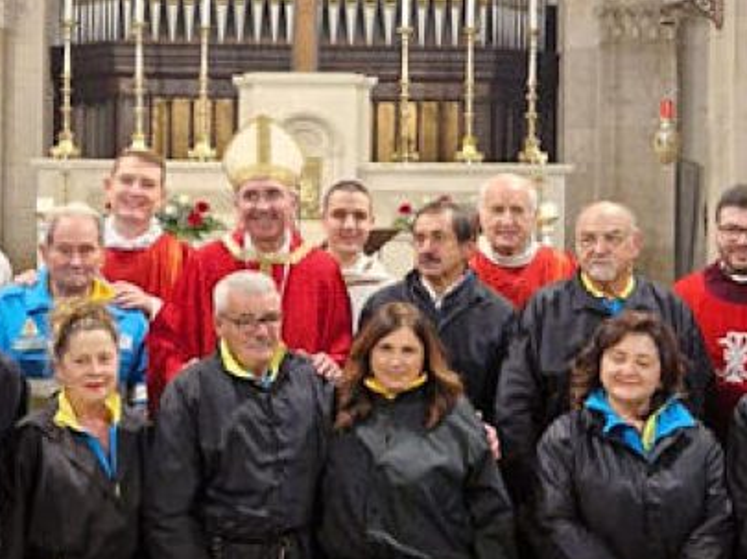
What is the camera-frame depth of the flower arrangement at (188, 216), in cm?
659.4
